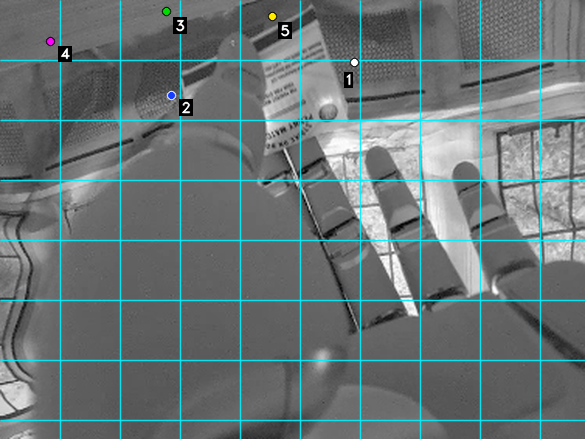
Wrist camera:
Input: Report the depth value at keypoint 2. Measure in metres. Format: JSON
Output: {"answer_m": 0.543}
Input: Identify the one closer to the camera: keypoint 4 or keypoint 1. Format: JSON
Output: {"answer": "keypoint 1"}
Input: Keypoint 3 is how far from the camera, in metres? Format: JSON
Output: {"answer_m": 0.533}
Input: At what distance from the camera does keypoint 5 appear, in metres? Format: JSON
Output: {"answer_m": 0.520}
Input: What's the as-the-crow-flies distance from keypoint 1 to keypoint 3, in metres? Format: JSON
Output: {"answer_m": 0.273}
